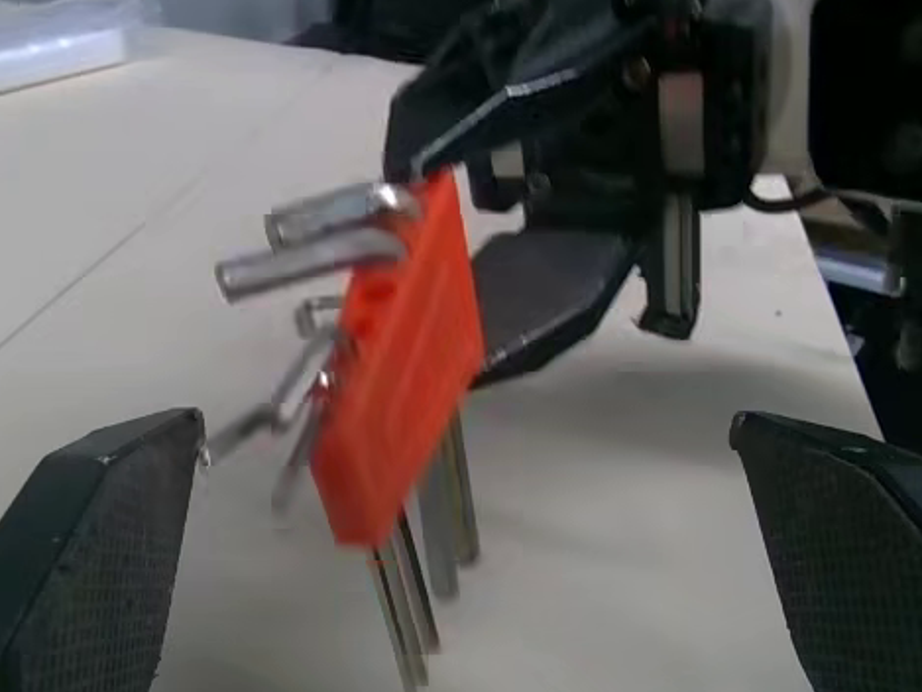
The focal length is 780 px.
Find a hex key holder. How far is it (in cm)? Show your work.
Location: (403, 362)
Opposite edges: (365, 545), (451, 171)
Apparent size = √((451 - 365)² + (545 - 171)²) = 384 px
True size ≈ 5.0 cm
Depth = focal length × true size / apparent size = 780 × 5.0 / 384 = 10.2 cm
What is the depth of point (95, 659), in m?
0.068
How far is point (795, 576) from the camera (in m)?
0.087
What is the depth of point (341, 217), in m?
0.099
